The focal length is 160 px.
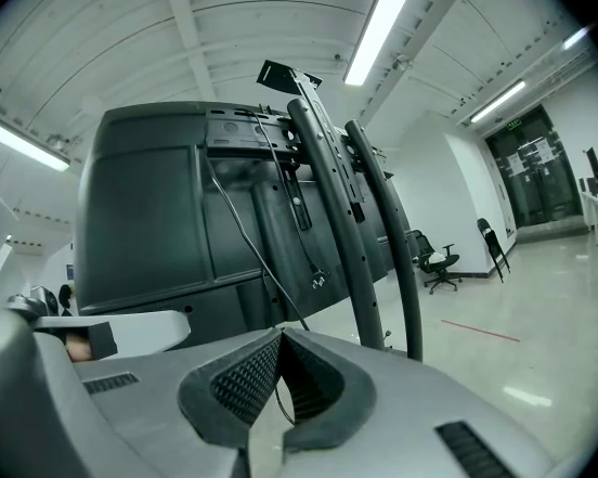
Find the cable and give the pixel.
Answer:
(281, 407)

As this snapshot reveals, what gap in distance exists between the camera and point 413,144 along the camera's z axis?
255.5 centimetres

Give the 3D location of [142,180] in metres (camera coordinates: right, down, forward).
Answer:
(-0.317, -0.127, 0.243)

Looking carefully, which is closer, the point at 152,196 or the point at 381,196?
the point at 152,196

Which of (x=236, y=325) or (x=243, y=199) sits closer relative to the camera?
(x=236, y=325)

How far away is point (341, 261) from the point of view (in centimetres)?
32.0

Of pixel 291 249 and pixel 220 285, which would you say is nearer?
pixel 220 285

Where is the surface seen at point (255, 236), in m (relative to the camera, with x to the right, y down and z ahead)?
(-0.093, -0.005, 0.338)

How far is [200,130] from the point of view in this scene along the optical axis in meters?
0.338

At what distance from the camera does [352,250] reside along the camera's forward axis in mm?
302

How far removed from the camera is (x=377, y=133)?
2.446 m

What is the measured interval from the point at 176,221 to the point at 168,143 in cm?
20.6

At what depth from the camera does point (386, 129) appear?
7.802 ft

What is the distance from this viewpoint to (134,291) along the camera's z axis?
194 mm

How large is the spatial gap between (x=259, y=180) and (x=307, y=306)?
12.15 inches

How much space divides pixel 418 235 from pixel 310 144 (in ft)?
10.773

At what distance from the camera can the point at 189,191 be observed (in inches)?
11.41

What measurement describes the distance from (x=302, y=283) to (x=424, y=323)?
6.764ft
